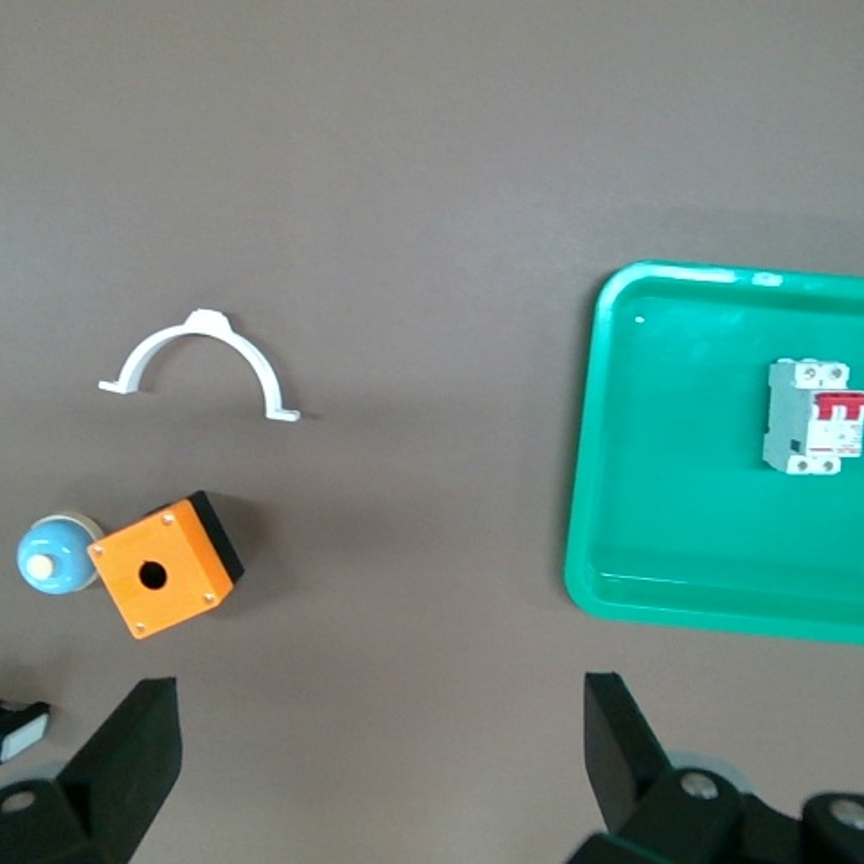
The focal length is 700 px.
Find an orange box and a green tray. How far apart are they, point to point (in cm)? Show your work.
Orange box: at (168, 567), depth ~ 49.7 cm
Green tray: at (693, 535), depth ~ 53.4 cm
Difference in the image plane ~ 39.0 cm
Depth difference = 53.4 - 49.7 = 3.7 cm
Distance = sqrt(difference in the image plane**2 + depth difference**2) = sqrt(39.0**2 + 3.7**2) = 39.2 cm
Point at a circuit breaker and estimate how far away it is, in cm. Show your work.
Pixel: (816, 418)
Opposite edges: (812, 474), (820, 362)
Size in the image = sqrt((820 - 812)**2 + (474 - 362)**2) = 112 px
Physical size ~ 7.6 cm
Depth = focal length * physical size / size in the image = 700 * 7.6 / 112 = 47.5 cm
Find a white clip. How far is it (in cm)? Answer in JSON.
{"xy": [204, 323], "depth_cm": 51.8}
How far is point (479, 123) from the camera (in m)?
0.496
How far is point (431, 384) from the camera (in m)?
0.528
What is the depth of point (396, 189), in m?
0.506
